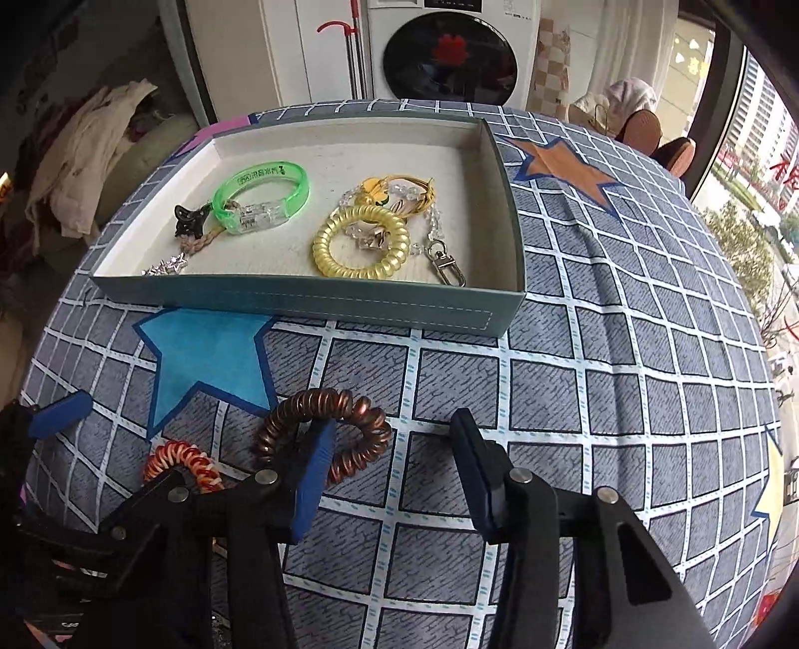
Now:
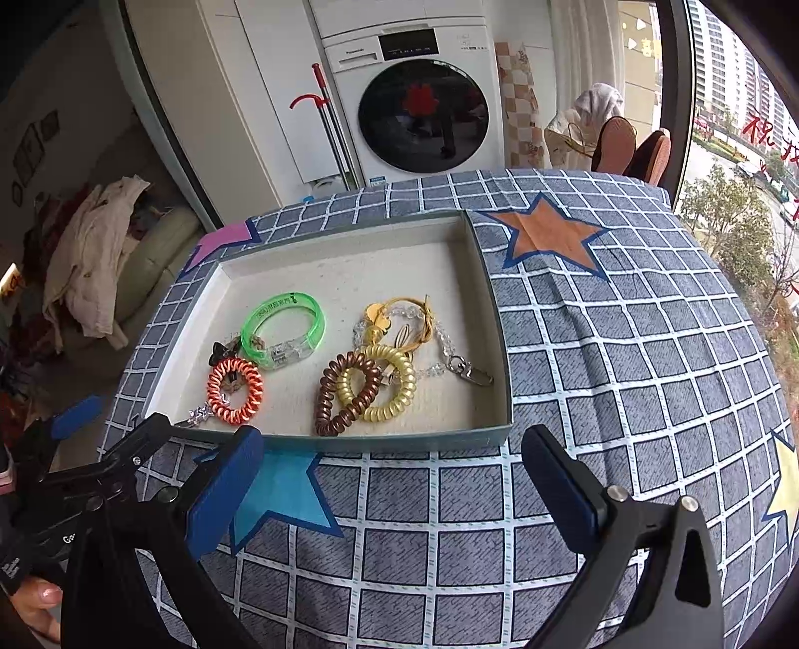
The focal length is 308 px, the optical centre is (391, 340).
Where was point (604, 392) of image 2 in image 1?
[616, 312]
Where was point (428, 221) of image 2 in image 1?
[442, 122]
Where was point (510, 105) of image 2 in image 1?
[540, 78]
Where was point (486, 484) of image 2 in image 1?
[478, 378]
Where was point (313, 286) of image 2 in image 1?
[306, 163]
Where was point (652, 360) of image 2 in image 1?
[662, 303]
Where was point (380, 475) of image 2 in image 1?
[345, 348]
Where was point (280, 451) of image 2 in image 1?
[229, 313]
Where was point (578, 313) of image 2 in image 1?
[590, 234]
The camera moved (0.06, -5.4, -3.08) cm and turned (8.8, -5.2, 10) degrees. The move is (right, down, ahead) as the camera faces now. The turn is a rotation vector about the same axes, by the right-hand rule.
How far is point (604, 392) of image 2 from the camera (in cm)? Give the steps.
Match in image 1: (616, 312)
Lens distortion: too large to triangulate
Estimated depth ≈ 16.9 cm
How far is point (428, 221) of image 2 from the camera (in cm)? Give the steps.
Match in image 1: (442, 122)
Lens distortion: too large to triangulate
Estimated depth ≈ 27.9 cm
